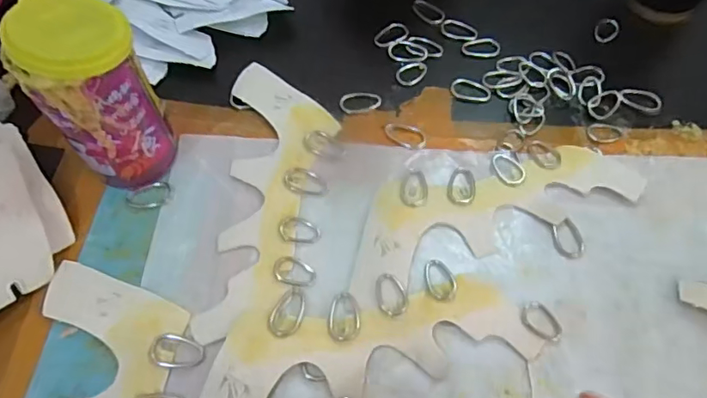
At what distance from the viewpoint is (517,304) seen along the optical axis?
35.4cm

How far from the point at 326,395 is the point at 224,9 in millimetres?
331

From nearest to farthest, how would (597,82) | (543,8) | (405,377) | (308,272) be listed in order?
(405,377)
(308,272)
(597,82)
(543,8)

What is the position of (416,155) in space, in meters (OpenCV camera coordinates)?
(0.049, -0.034, 0.413)

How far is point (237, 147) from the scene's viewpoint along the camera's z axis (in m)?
0.418

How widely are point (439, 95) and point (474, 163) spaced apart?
2.81 inches

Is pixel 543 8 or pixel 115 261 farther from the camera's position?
pixel 543 8

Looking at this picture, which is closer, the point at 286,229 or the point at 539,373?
the point at 539,373

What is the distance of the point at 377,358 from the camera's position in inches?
13.35

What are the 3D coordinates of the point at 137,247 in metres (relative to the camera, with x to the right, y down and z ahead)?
(-0.151, 0.035, 0.380)

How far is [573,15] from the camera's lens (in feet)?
1.641

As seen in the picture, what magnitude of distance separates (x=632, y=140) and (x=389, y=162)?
19.6 centimetres

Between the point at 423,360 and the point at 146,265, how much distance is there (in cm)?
20.0

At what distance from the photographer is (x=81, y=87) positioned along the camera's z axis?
0.304 meters

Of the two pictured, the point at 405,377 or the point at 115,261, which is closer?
the point at 405,377

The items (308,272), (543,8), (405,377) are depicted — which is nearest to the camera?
(405,377)

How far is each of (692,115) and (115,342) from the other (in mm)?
540

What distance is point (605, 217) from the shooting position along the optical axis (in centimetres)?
38.5

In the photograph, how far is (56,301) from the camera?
36.1cm

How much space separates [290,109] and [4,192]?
0.670ft

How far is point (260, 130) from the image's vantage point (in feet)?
1.400

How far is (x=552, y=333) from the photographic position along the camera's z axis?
0.348 meters

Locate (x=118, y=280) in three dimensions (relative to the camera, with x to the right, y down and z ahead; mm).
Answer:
(-157, 55, 362)
